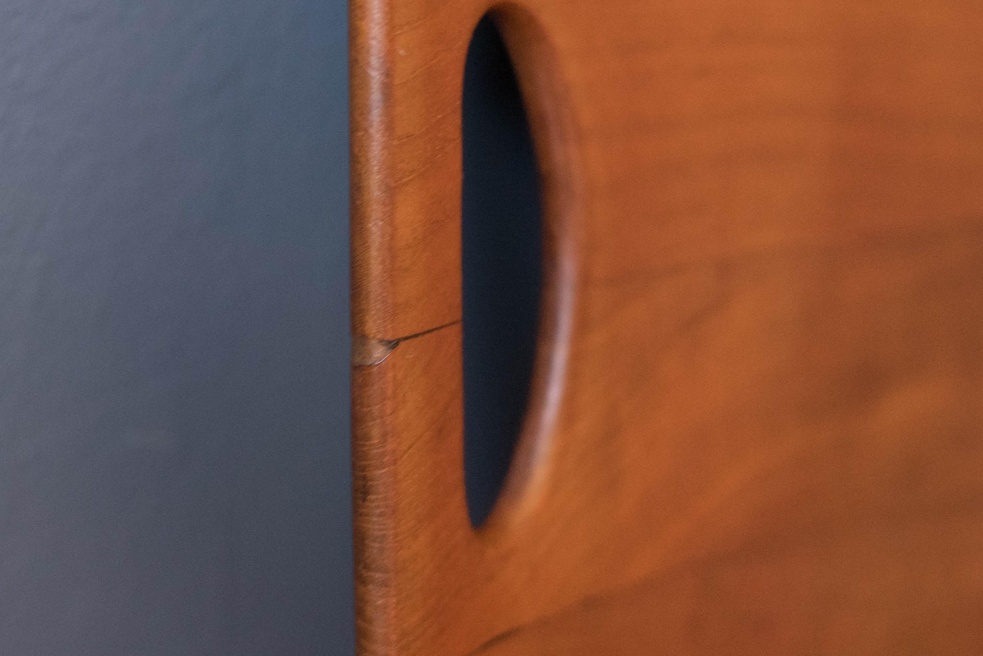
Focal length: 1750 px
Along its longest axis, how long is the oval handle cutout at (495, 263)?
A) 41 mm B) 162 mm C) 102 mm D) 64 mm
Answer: C) 102 mm
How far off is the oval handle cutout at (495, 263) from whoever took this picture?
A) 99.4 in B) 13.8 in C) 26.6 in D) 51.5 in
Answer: B) 13.8 in
